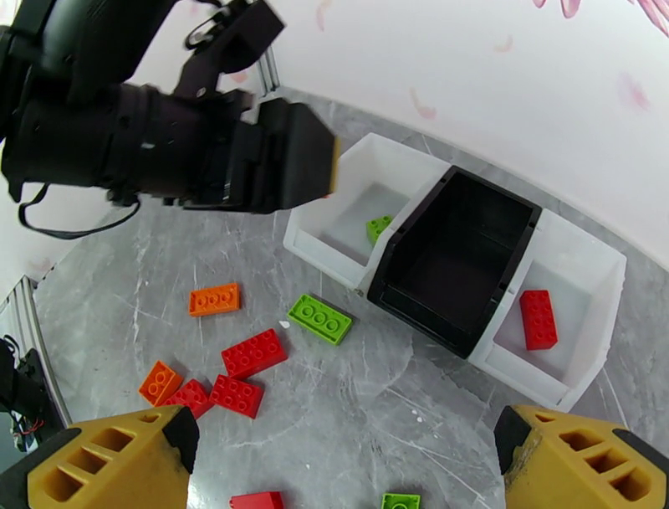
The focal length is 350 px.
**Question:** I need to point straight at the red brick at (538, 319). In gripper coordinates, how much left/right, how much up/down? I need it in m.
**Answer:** 0.203 m to the right, 0.121 m down

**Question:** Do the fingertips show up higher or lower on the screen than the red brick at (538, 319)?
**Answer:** lower

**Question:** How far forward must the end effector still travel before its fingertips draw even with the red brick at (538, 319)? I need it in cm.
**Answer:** approximately 19.9 cm

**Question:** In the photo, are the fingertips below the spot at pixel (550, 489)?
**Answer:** no

